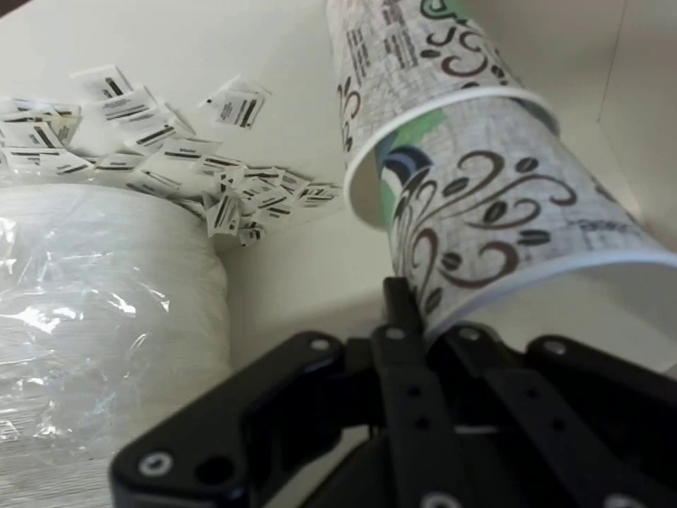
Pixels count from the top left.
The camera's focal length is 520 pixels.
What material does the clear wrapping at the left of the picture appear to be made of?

Transparent plastic

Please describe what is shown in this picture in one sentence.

A black robotic gripper is positioned at patterned disposable cups, with a plastic-wrapped stack of white items and many small white packets nearby on a pale surface.

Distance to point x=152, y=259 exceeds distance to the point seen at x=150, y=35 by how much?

~8.6 centimeters.

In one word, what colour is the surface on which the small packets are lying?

White

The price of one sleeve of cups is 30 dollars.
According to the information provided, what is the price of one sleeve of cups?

30 dollars

